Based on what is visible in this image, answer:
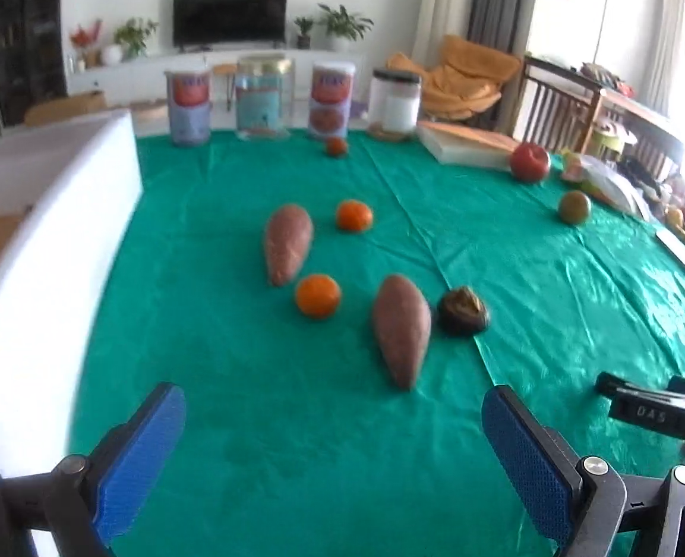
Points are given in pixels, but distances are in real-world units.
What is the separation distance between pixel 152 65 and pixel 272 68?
248.9cm

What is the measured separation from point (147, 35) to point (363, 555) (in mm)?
3169

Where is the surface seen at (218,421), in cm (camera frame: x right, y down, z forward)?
(-7.1, 8.2, 19.1)

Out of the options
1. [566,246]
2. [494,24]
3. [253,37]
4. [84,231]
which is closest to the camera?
[84,231]

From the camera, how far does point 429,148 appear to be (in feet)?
1.827

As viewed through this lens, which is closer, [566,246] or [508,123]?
[566,246]

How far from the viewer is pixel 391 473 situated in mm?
180

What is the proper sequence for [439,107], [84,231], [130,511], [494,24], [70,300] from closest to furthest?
[130,511], [70,300], [84,231], [439,107], [494,24]

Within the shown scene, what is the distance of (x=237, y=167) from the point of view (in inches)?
17.19

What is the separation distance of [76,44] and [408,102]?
2998 millimetres

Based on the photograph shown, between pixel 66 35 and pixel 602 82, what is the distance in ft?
12.784

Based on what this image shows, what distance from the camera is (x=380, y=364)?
0.237 metres

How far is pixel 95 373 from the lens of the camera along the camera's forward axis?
19.7 cm

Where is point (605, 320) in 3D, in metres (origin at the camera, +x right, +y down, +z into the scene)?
(0.264, 0.041, 0.297)

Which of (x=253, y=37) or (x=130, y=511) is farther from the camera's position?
(x=253, y=37)

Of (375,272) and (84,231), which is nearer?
(84,231)

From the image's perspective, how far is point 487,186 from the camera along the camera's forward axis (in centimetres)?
48.7

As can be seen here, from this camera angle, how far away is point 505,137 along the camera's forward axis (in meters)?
0.624

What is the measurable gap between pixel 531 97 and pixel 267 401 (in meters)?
2.603

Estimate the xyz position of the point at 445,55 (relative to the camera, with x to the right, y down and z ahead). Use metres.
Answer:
(0.732, -1.555, 2.152)

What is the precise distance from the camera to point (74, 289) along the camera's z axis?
0.200 metres

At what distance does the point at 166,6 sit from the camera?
1.968m

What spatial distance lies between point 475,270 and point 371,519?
0.240m
